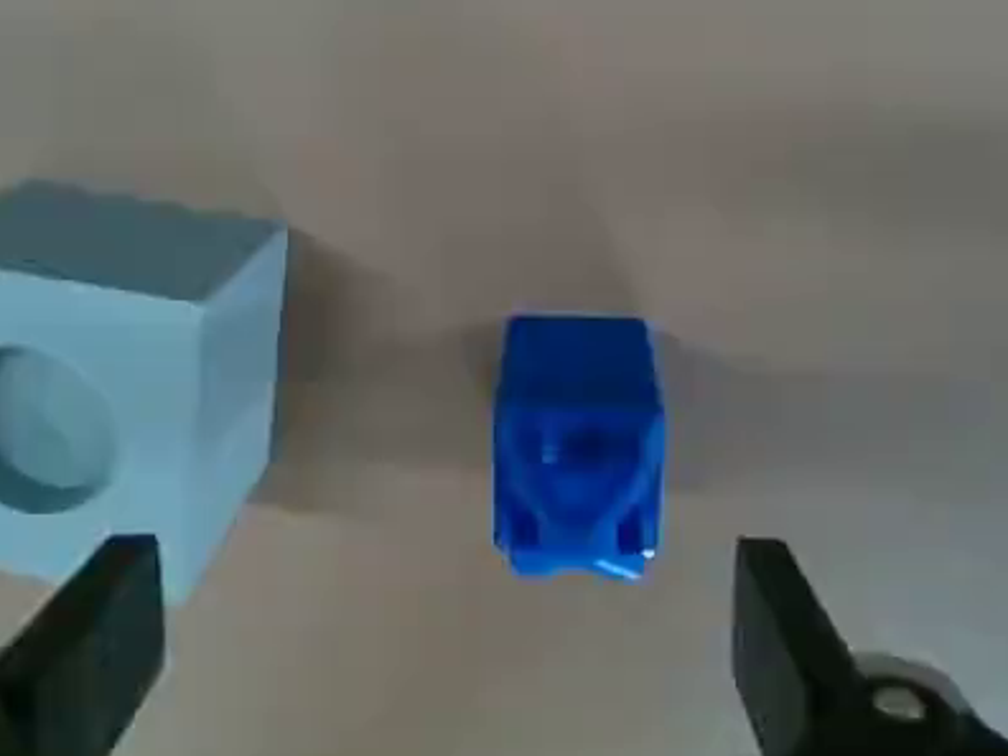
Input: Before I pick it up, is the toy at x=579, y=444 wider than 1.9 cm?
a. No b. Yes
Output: b. Yes
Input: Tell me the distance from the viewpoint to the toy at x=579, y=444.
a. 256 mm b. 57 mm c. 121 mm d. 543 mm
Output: a. 256 mm
